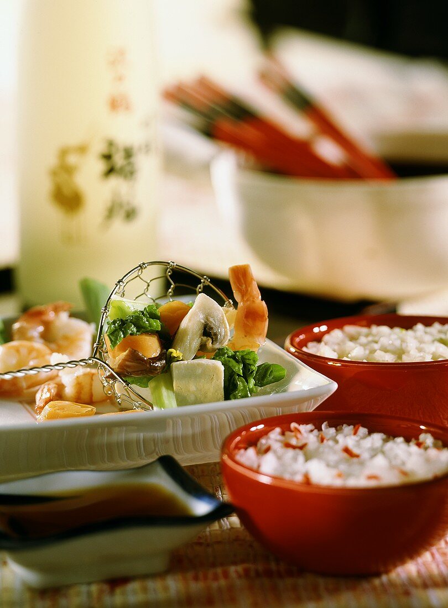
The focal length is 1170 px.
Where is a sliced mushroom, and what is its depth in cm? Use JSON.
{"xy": [202, 328], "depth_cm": 60.1}
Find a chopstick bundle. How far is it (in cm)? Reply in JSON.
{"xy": [250, 132], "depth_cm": 92.5}
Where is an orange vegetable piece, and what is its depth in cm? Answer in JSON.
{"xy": [139, 345], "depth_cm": 58.8}
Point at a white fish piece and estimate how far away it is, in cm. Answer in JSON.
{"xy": [198, 381], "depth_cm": 57.4}
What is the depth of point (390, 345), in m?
0.635
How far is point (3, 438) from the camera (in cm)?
52.9
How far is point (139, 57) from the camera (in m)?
0.846
